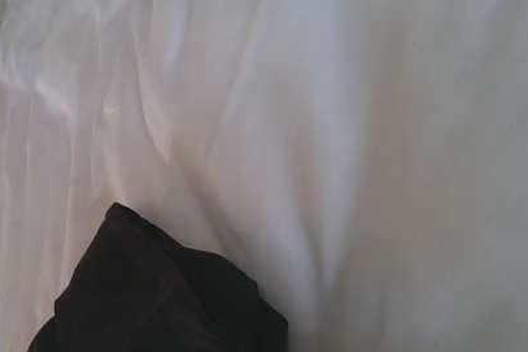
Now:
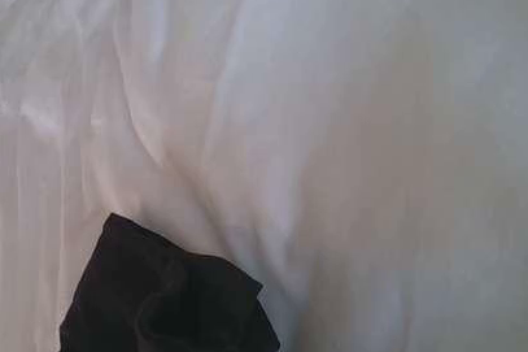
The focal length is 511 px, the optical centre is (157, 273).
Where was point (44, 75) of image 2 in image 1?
[60, 54]
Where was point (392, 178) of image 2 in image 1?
[371, 203]
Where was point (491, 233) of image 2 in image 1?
[445, 262]
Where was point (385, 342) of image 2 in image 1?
[352, 345]
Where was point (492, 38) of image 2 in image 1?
[465, 92]
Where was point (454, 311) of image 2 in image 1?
[410, 324]
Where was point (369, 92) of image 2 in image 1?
[359, 123]
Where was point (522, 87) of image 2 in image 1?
[484, 140]
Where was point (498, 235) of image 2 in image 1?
[451, 265]
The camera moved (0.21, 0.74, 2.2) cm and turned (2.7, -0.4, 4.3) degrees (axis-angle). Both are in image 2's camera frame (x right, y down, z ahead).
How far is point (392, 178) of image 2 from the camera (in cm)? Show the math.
Same point in image 1: (371, 203)
Lens distortion: small
Corrected for the turn = (371, 203) rotated by (-2.7, 0.4, -4.3) degrees = (369, 211)
Shift in y = 211 − 178 = 33 px
Pixels from centre = 211 − 273 = -62 px
Depth = (focal length × move down − pixels from centre × move ahead) ÷ shift = (511 × 0.74 − (-62) × 2.2) ÷ 33 = (378.14 − (-136.4)) ÷ 33 = 514.54 ÷ 33 = 15.6 cm
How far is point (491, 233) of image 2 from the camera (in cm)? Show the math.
Same point in image 1: (445, 262)
Lens distortion: small
Corrected for the turn = (445, 262) rotated by (-2.7, 0.4, -4.3) degrees = (449, 264)
Shift in x = 449 − 491 = -42 px
Pixels from centre = 449 − 157 = 292 px
Depth = (focal length × move right − pixels from centre × move ahead) ÷ shift = (511 × 0.21 − 292 × 2.2) ÷ (-42) = (107.31 − 642.4) ÷ (-42) = -535.09 ÷ (-42) = 12.7 cm
